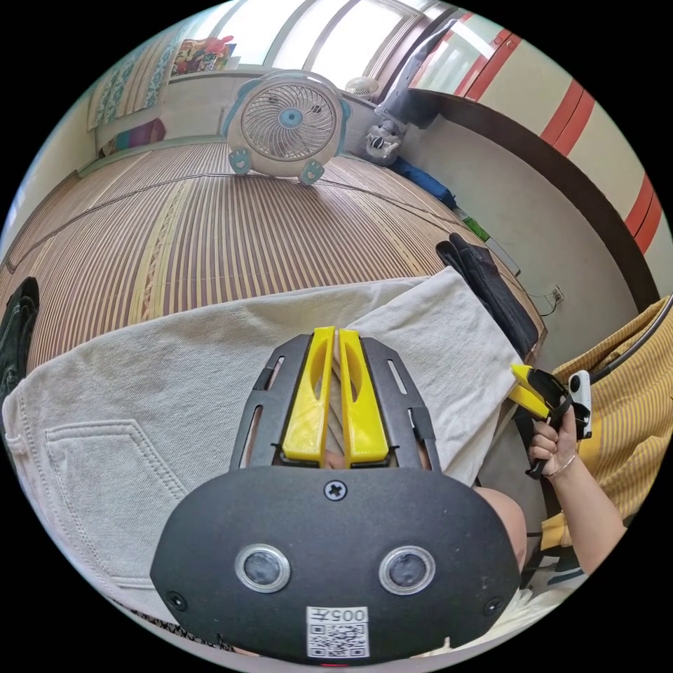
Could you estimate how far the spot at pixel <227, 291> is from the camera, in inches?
roughly 8.1 inches

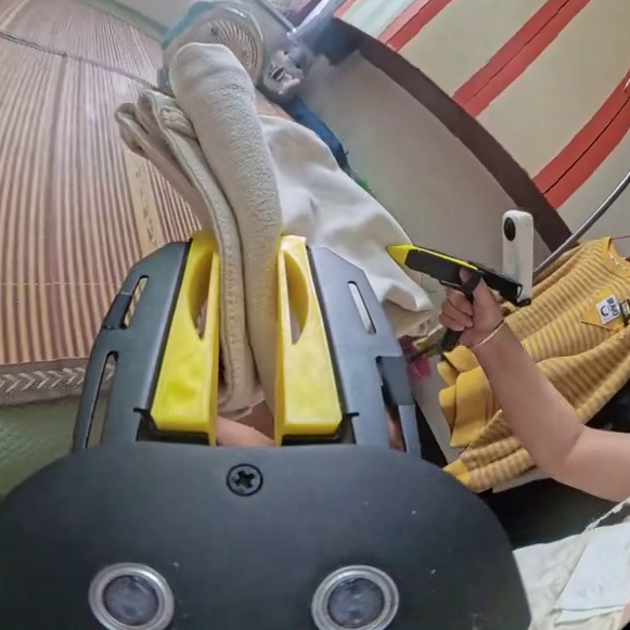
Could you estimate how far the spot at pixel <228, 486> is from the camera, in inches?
roughly 2.0 inches

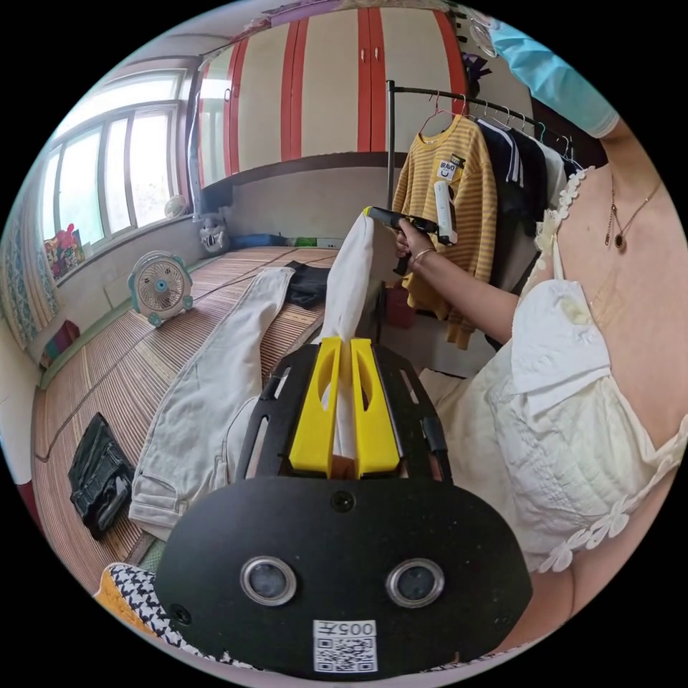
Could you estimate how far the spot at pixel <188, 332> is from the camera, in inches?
roughly 26.9 inches

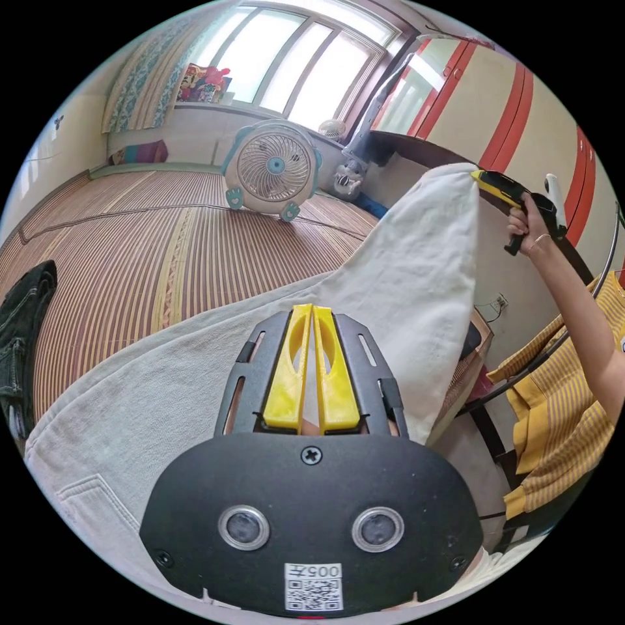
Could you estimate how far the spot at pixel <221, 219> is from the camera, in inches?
roughly 17.4 inches

